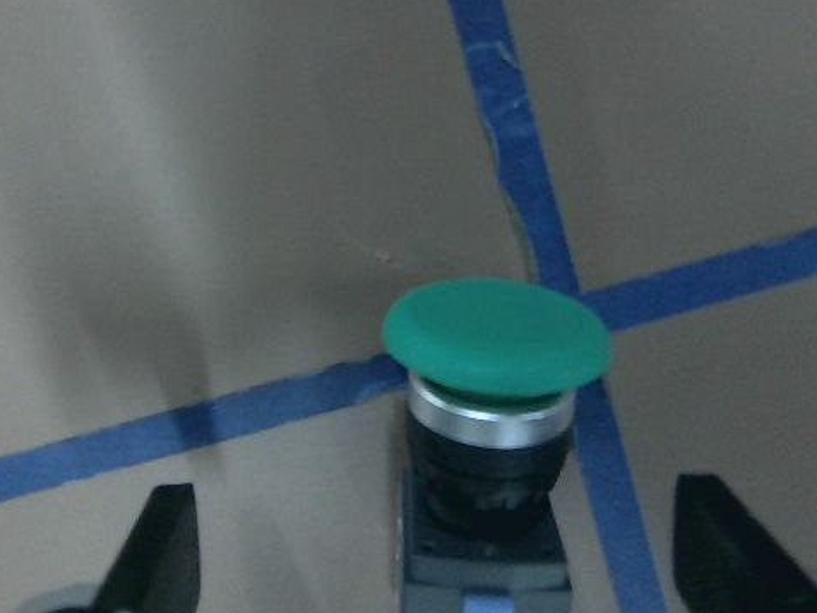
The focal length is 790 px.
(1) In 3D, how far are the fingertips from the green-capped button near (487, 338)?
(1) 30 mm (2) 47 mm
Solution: 2
